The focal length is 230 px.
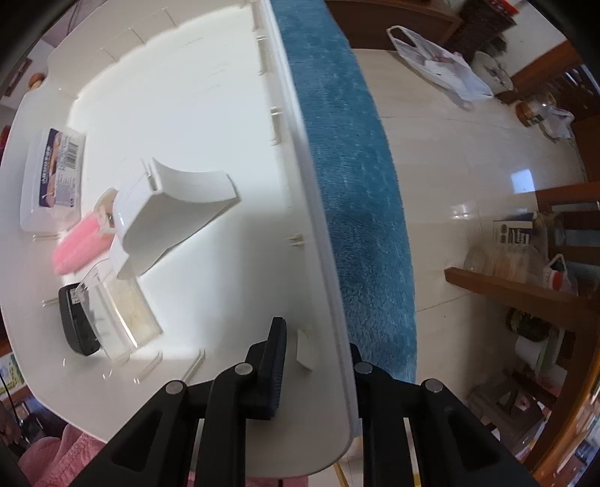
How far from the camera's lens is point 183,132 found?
11.9 cm

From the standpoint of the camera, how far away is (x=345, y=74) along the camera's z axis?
108 mm

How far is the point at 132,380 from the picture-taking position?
0.108 metres

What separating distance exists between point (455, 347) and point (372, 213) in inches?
40.83

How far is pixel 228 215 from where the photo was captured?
0.124 metres

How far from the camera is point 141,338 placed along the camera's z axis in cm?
12.3

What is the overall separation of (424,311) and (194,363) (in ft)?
2.863

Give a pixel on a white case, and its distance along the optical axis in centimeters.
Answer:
(164, 209), 7.9 centimeters

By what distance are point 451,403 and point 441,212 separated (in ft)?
2.900

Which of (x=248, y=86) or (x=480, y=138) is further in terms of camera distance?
(x=480, y=138)

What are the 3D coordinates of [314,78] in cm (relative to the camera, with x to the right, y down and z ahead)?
(0.6, -11.5, 10.8)

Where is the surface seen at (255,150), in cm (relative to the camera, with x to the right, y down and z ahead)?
(-2.8, -6.7, 12.1)

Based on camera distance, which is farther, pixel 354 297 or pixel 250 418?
pixel 354 297

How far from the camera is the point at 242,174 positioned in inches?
4.82

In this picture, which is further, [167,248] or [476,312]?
[476,312]

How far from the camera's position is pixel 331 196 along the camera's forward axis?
0.382 feet

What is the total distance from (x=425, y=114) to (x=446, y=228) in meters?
0.496

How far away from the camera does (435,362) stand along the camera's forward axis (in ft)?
2.730
